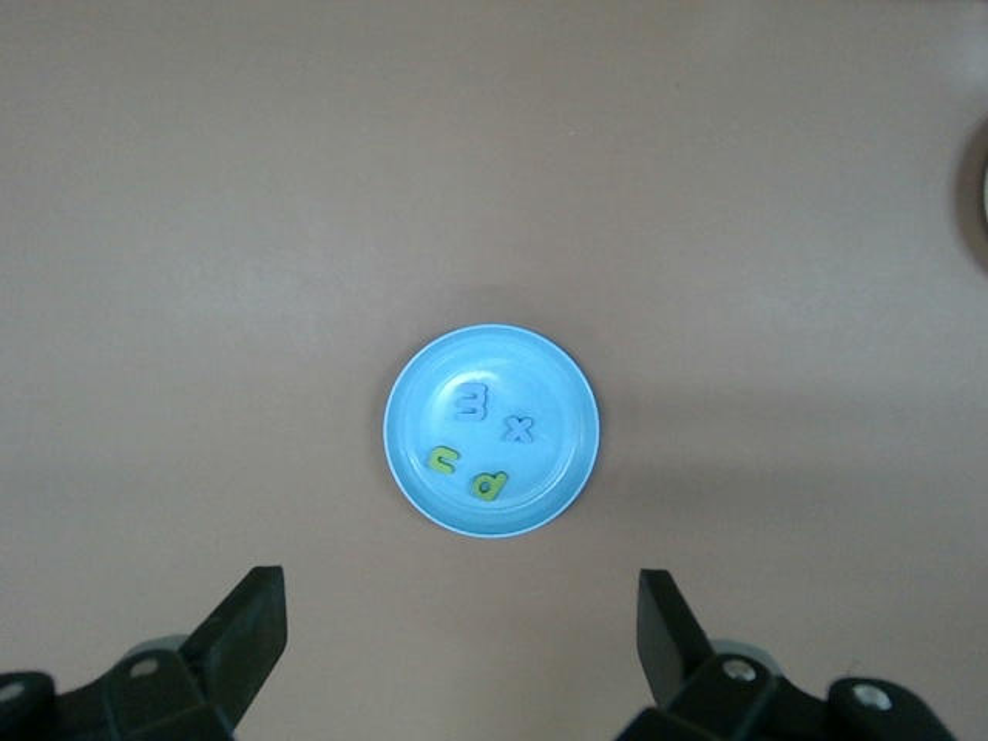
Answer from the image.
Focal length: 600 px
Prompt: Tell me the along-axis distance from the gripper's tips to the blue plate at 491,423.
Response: approx. 16.2 inches

